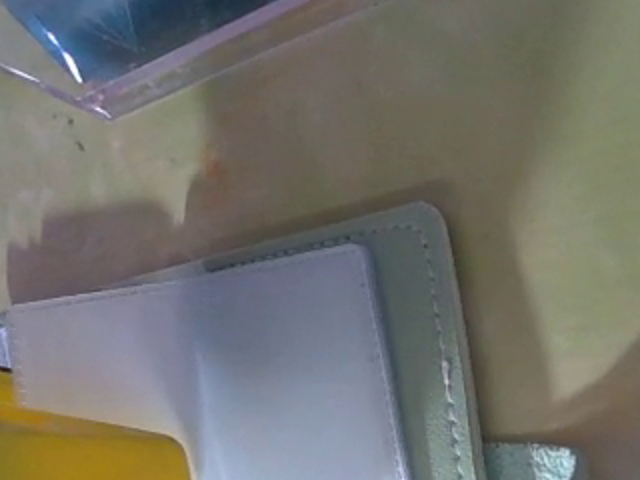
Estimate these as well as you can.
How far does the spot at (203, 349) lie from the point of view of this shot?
roughly 16.3 cm
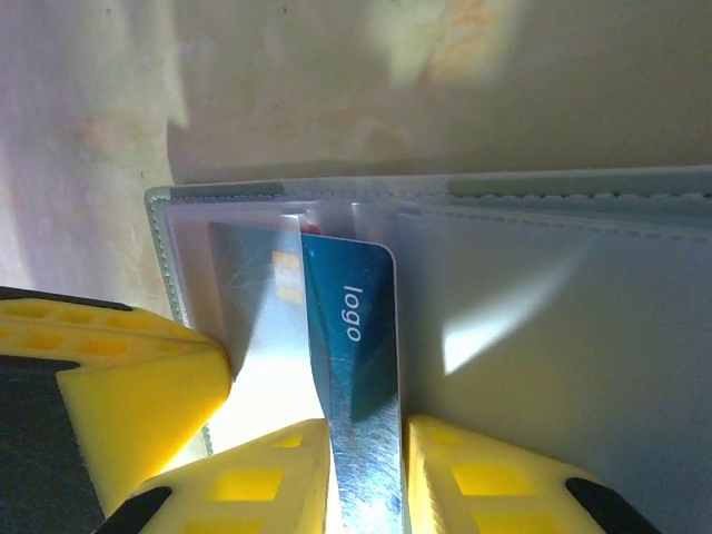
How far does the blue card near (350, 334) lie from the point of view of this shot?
roughly 8.4 cm
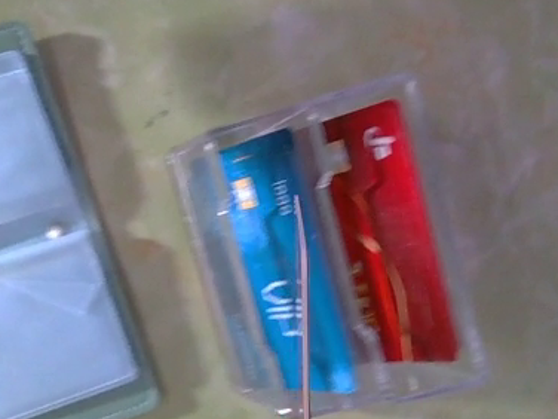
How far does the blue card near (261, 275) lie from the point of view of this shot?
roughly 21.1 cm
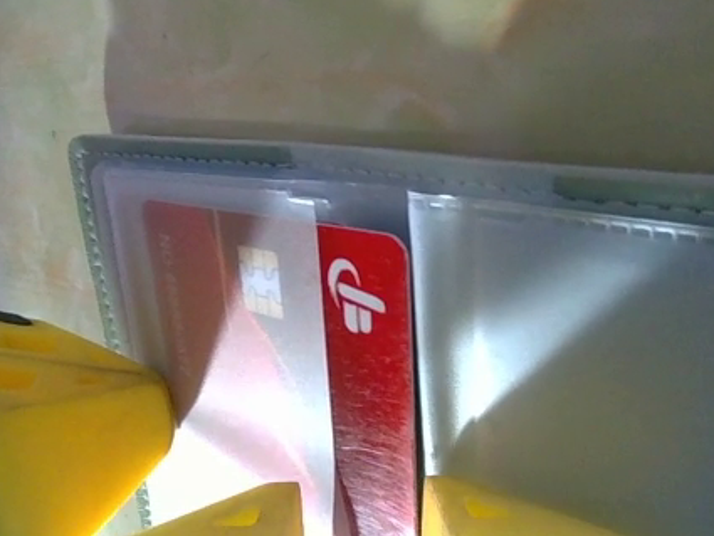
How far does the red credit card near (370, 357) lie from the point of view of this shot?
roughly 9.3 cm
